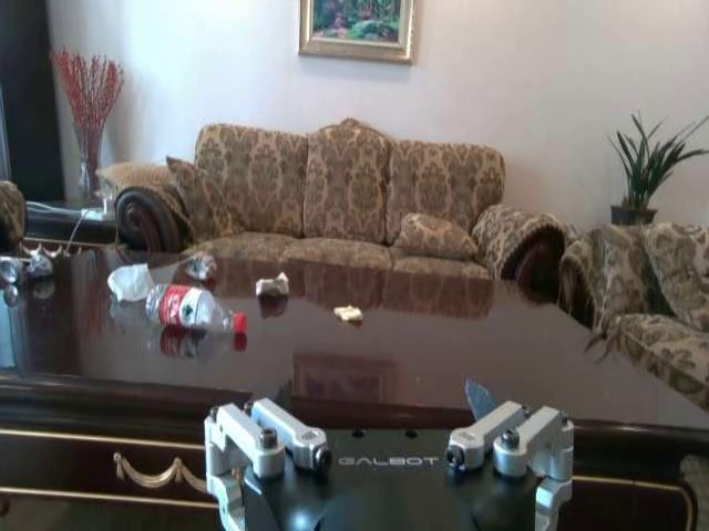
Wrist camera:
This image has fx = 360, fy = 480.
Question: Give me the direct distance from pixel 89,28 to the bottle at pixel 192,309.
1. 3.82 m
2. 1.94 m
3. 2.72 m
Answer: 3

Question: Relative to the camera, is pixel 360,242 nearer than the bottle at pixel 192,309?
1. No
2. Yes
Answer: 1

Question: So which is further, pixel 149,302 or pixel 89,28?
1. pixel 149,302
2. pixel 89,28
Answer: 2

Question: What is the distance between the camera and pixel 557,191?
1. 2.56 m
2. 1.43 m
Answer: 1

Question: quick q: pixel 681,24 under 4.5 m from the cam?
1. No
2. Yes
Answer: 2

